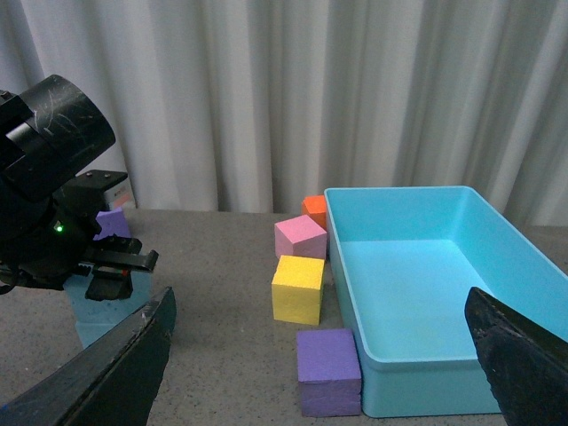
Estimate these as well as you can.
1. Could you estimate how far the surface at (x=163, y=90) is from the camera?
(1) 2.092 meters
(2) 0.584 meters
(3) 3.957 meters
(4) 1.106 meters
2
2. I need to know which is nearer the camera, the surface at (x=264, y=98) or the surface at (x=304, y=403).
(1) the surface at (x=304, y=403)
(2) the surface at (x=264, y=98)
1
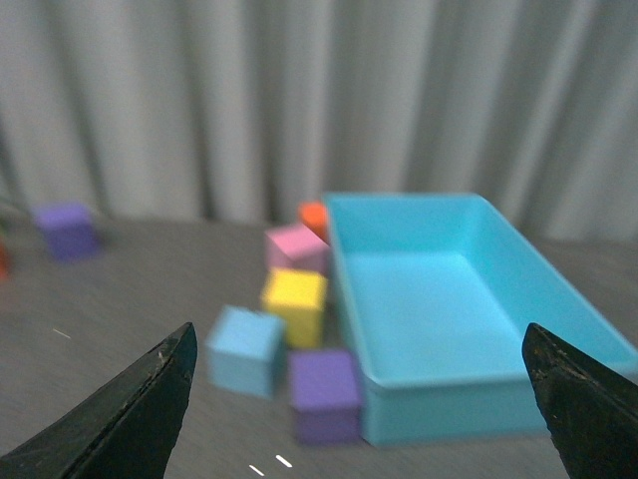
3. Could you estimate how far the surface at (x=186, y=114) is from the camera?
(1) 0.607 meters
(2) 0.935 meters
1
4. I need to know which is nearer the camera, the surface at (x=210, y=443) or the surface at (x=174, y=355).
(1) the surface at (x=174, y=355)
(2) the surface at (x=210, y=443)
1
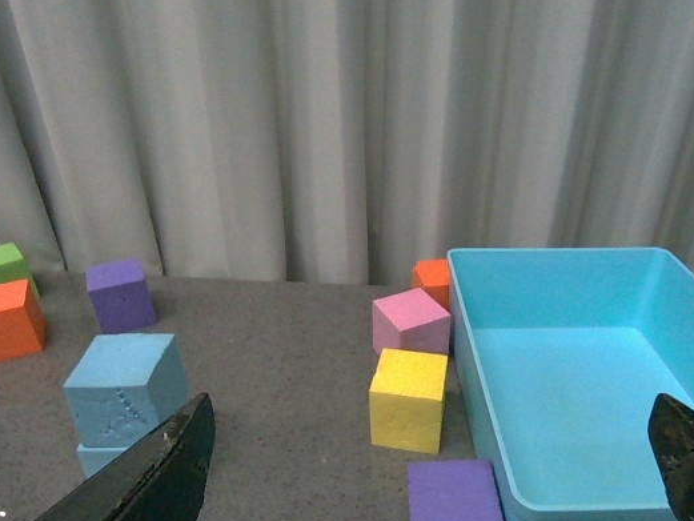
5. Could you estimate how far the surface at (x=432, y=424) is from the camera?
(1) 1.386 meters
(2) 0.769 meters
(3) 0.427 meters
3
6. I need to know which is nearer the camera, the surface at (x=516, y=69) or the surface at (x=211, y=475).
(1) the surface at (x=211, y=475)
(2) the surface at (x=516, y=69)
1
